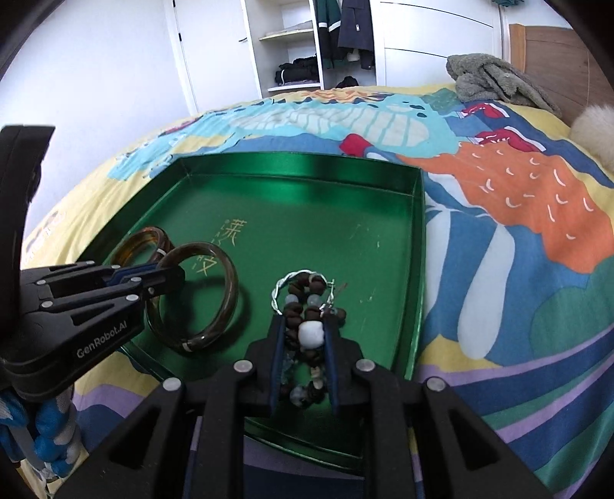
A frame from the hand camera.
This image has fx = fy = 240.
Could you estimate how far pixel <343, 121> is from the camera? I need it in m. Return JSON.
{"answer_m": 0.353}
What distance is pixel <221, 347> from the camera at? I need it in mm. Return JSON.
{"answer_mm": 127}
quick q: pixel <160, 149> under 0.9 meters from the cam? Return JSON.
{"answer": true}
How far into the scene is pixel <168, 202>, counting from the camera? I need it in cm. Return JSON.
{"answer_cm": 25.4}
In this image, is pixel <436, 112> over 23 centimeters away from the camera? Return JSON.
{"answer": true}
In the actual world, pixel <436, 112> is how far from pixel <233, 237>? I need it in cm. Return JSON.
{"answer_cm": 53.9}
